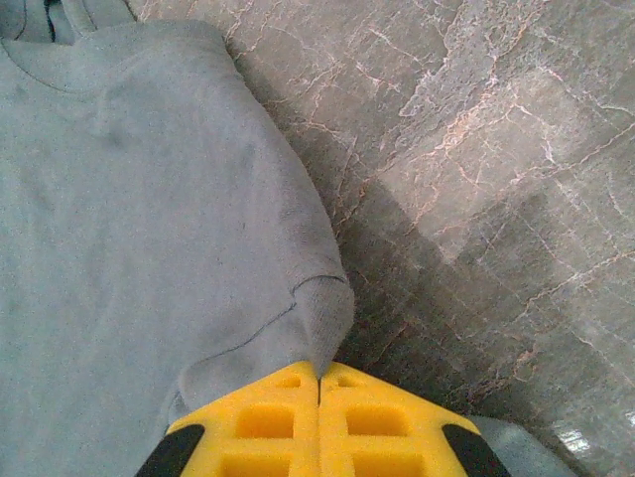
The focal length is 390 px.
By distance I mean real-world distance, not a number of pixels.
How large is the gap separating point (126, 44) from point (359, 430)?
0.216 metres

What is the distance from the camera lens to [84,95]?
218 mm

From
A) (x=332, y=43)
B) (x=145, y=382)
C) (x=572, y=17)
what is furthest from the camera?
(x=145, y=382)

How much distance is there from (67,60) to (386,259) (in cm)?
21.3

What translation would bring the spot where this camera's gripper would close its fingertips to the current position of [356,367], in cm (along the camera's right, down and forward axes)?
(1.5, 2.3, 7.7)

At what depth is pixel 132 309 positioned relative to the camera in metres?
0.220

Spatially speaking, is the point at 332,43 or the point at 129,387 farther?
the point at 129,387

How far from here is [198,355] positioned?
193 millimetres

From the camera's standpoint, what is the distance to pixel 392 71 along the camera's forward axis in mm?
160

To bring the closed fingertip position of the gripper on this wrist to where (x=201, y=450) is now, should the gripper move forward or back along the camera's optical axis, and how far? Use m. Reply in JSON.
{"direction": "back", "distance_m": 0.036}

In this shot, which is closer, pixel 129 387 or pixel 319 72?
pixel 319 72

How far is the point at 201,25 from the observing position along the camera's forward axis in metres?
0.195

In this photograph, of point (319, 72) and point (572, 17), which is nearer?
point (572, 17)

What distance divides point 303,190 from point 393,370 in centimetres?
8.6

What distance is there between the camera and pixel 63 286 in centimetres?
24.6

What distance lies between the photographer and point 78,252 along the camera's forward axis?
0.784 feet

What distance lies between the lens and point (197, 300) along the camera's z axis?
0.642 ft

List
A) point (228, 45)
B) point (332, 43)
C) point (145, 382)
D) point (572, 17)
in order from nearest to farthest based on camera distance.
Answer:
point (572, 17), point (332, 43), point (228, 45), point (145, 382)

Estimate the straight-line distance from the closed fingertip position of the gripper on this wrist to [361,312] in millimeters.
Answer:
78

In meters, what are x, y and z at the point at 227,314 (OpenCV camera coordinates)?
(-0.044, 0.037, 0.183)

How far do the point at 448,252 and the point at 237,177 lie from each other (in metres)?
0.096

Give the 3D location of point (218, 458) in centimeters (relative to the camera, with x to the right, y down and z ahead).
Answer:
(-1.5, 3.4, 5.8)

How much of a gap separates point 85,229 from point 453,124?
0.217 m

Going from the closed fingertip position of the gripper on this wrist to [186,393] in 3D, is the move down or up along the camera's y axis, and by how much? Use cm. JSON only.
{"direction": "down", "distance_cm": 3.7}

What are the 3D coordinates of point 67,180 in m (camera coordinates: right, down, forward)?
(-0.158, -0.034, 0.239)

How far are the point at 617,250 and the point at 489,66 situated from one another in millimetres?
79

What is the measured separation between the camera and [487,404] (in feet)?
0.487
